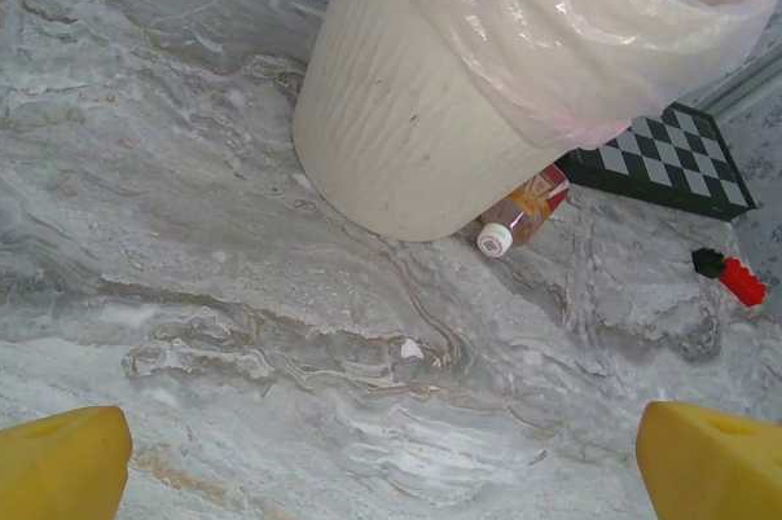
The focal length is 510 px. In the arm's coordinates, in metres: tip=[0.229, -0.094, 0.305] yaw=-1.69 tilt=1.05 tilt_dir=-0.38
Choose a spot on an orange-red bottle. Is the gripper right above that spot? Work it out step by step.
Orange-red bottle: at (522, 208)
Going straight down, the gripper lands at: (193, 515)
Error right in the picture ≈ 0.258 m
Error up in the picture ≈ 0.272 m
Picture right, in the arm's axes = (cos(yaw), sin(yaw)) = (cos(-1.69), sin(-1.69)) = (-0.119, -0.993)
Picture up, in the arm's axes = (-sin(yaw), cos(yaw)) = (0.993, -0.119)
Move = error right × picture right + error up × picture up = 0.258 × (-0.119, -0.993) + 0.272 × (0.993, -0.119) = (0.239, -0.289) m
Goal = tip + move = (0.229, -0.094) + (0.239, -0.289) = (0.468, -0.383) m
Distance to move = √(0.239² + (-0.289)²) = 0.375 m
Lined up (within 0.02 m)? 0.375 ≥ 0.02, so no
